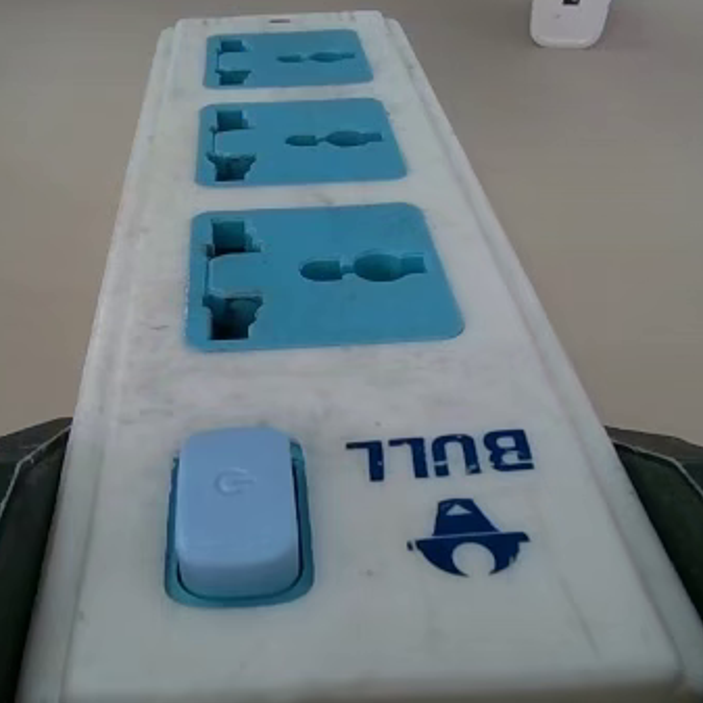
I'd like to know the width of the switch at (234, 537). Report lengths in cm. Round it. 1
